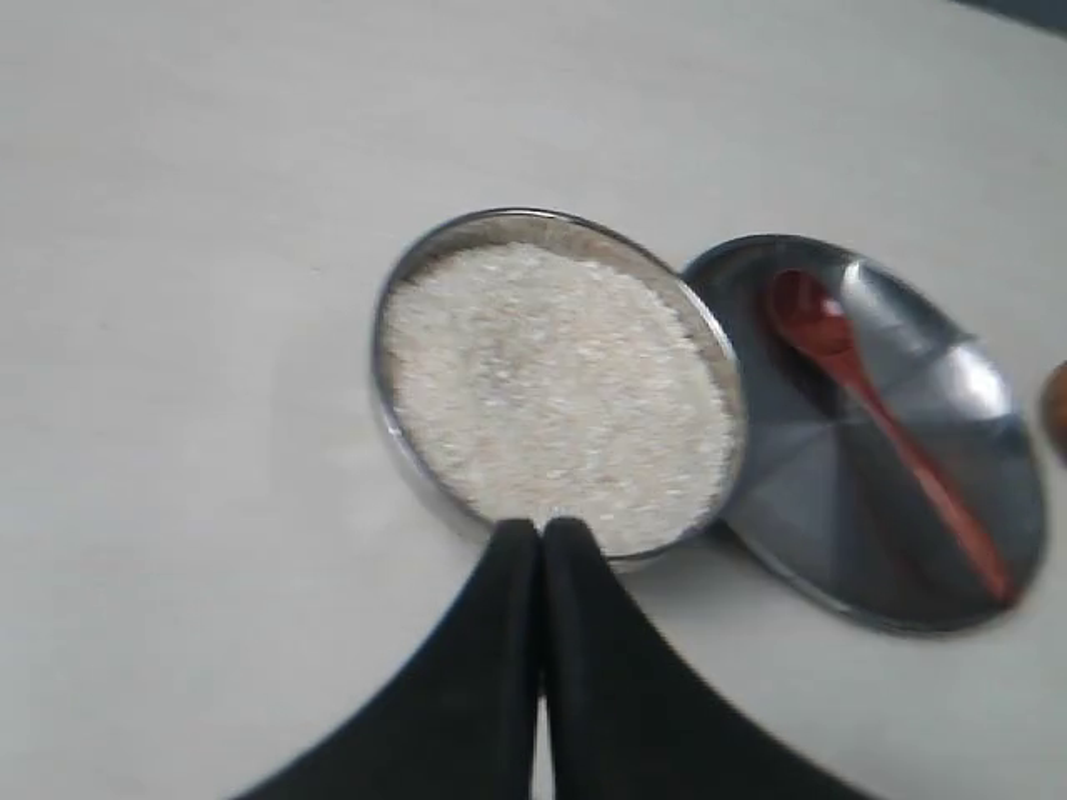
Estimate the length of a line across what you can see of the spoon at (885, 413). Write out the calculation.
Physical span ≈ 16.0 cm
Edges: (774, 276), (996, 549)
Apparent span = sqrt((996 - 774)^2 + (549 - 276)^2) = 352 px
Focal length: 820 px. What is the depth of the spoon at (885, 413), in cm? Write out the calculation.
Depth = focal length * physical span / apparent span = 820 * 16.0 / 352 = 37.3 cm
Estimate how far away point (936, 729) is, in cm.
32.6
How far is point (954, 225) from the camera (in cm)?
51.3
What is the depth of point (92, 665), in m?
0.249
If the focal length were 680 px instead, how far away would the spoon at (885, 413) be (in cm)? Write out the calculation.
Depth = focal length * physical span / apparent span = 680 * 16.0 / 352 = 30.9 cm
